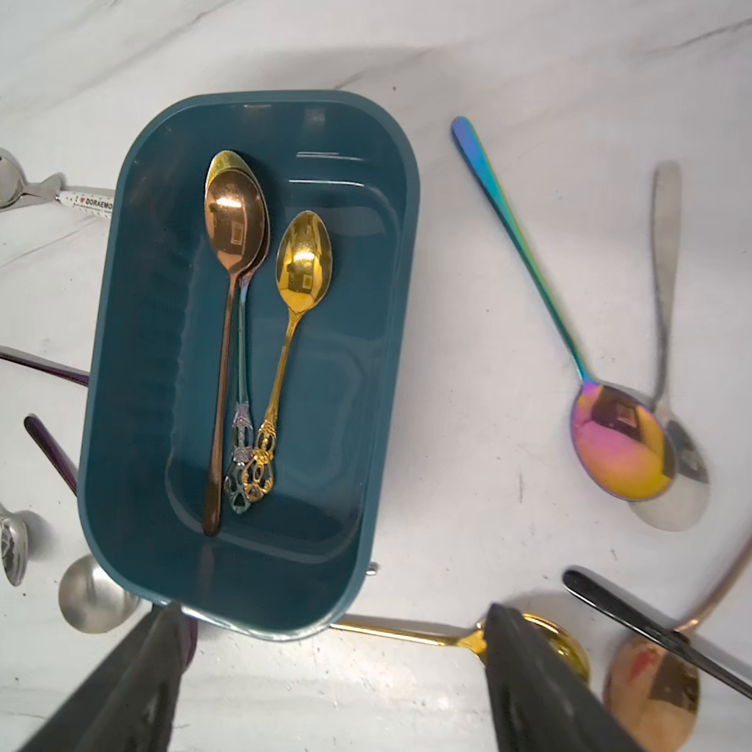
how far to strafe and how far to raise or lower to aim at the long gold spoon at pixel 654,682
Report lengths in mm. A rough figure will do. Answer: right: 148 / down: 124
Tell me how to nudge the arm so it's aiming right at the small gold spoon at pixel 303,260. Report lengths in mm. A rough figure will do. Answer: left: 19 / up: 26
What distance along the pointing axis separates the jaws from the small gold spoon at pixel 303,260, in mm? A rough figure will do. Digits only. Answer: 196
How far forward, along the gripper's axis, is the long gold spoon at pixel 654,682 from the tips of the jaws, in mm? A rough figure will do. Digits only. Answer: 67
